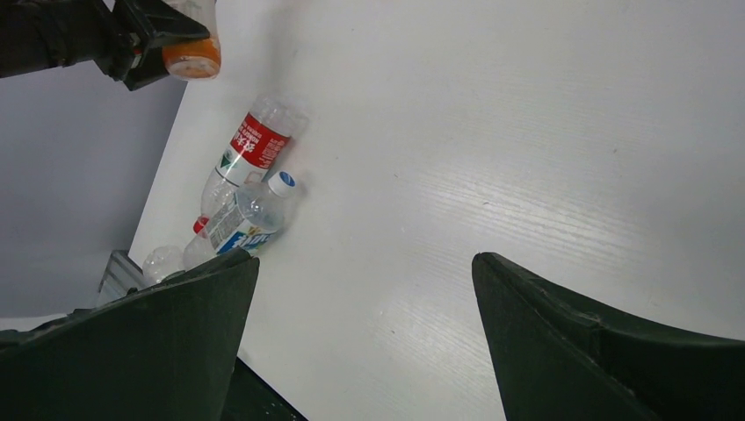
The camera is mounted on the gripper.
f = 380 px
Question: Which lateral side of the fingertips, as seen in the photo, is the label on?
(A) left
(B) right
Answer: A

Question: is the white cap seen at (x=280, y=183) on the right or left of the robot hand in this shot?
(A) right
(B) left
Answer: B

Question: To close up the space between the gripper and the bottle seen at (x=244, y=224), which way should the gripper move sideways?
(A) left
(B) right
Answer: A

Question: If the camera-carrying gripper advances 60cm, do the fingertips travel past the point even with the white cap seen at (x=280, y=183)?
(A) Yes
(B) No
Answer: A

